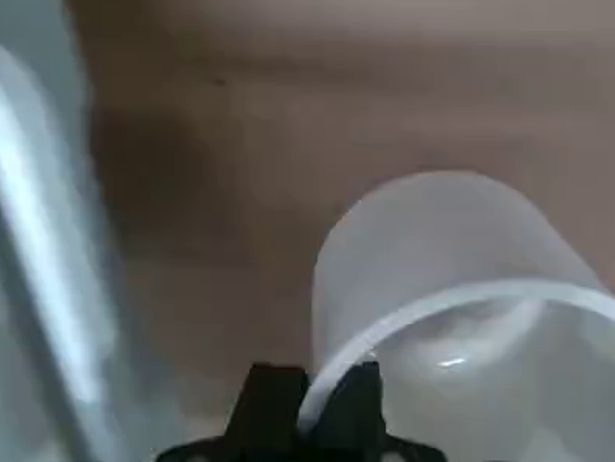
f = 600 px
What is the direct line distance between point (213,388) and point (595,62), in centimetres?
About 35 cm
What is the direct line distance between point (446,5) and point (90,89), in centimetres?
About 22 cm
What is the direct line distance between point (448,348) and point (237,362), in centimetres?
About 27 cm
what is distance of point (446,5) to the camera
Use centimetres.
About 33 cm
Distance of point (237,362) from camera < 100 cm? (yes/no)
Yes
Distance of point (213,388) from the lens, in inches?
About 18 in
